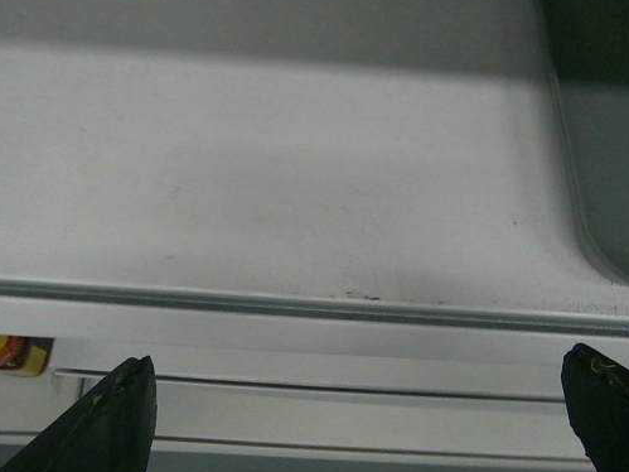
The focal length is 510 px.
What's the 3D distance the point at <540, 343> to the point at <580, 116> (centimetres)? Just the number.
11.7
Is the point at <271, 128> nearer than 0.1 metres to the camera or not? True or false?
False
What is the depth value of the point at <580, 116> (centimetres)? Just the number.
25.4
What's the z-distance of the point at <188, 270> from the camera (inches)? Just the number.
8.6
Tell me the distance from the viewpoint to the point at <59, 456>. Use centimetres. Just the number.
7.0
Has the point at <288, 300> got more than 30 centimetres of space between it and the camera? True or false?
False
